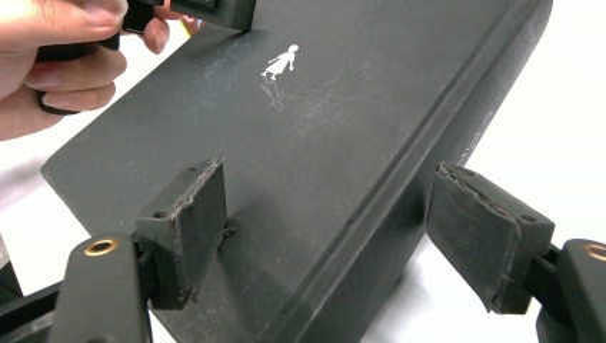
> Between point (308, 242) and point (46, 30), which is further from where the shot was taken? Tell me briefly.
It's point (46, 30).
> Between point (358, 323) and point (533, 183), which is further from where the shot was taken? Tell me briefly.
It's point (533, 183).
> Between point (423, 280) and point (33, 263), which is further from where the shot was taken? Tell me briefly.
It's point (33, 263).
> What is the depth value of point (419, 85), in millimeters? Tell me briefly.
Close to 108 mm.
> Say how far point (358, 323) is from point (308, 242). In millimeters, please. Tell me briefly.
I'd say 44 mm.
